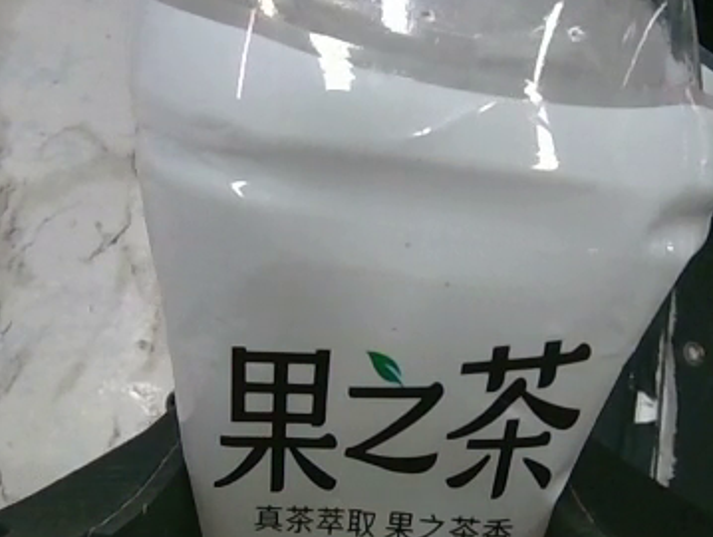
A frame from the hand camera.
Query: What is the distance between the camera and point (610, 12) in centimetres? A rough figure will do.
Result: Roughly 8 centimetres
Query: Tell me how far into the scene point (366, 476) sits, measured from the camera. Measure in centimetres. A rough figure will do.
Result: Roughly 9 centimetres
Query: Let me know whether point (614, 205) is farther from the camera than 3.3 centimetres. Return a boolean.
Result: True
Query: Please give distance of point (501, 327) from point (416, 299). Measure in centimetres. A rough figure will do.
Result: Roughly 1 centimetre
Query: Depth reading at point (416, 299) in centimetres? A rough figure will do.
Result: Roughly 8 centimetres
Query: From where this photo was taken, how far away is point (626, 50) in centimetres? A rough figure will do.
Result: Roughly 8 centimetres
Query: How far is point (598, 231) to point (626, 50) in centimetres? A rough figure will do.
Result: Roughly 2 centimetres
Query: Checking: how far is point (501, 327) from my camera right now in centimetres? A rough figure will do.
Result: Roughly 8 centimetres
